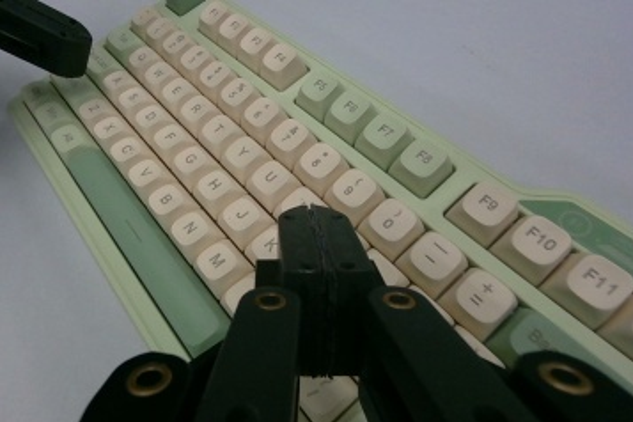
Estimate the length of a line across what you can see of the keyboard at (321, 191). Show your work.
True size ≈ 24.8 cm
Edge pixels: (39, 162), (621, 222)
Size in the image = √((621 - 39)² + (222 - 162)²) = 585 px
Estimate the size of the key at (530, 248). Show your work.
True size ≈ 1.8 cm
Edge pixels: (513, 268), (552, 224)
Size in the image = √((552 - 513)² + (268 - 224)²) = 59 px
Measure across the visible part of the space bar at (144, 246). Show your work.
True size ≈ 1.8 cm
Edge pixels: (126, 259), (164, 233)
Size in the image = √((164 - 126)² + (259 - 233)²) = 46 px
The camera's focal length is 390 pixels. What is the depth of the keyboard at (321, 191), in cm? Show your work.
Distance from the camera = focal length × true size / size in the image = 390 × 24.8 / 585 = 16.5 cm
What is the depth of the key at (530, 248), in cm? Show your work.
Distance from the camera = focal length × true size / size in the image = 390 × 1.8 / 59 = 11.9 cm
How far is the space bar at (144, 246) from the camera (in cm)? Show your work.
Distance from the camera = focal length × true size / size in the image = 390 × 1.8 / 46 = 15.3 cm
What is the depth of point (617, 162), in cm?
17.6
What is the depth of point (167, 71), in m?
0.202
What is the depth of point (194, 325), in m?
0.135
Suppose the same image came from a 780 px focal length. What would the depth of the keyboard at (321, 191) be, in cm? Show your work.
Distance from the camera = focal length × true size / size in the image = 780 × 24.8 / 585 = 33.1 cm
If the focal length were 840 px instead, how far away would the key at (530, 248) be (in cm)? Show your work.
Distance from the camera = focal length × true size / size in the image = 840 × 1.8 / 59 = 25.6 cm
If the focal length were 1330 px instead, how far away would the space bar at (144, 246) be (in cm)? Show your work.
Distance from the camera = focal length × true size / size in the image = 1330 × 1.8 / 46 = 52.0 cm
